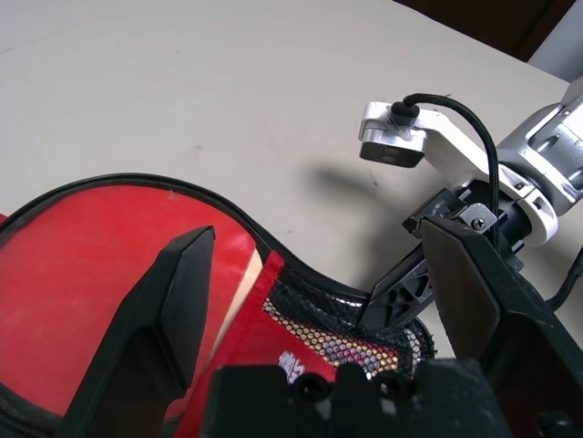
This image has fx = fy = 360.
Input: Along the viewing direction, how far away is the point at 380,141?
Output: Somewhere near 239mm.
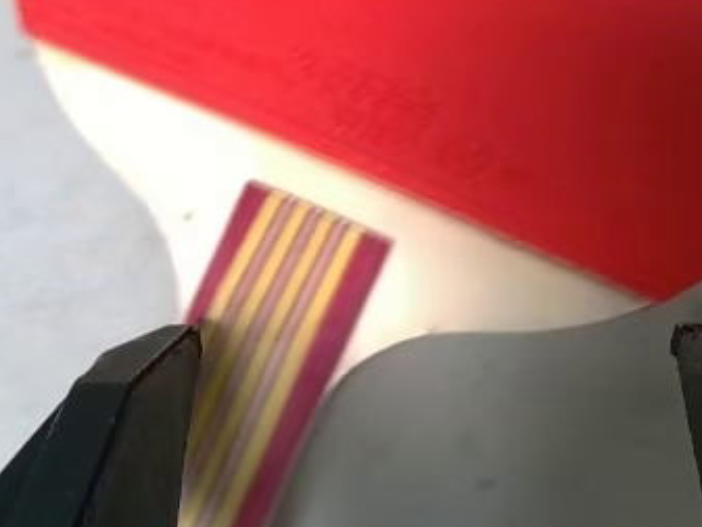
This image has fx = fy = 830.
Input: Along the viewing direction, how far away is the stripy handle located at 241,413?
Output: Somewhere near 135mm.
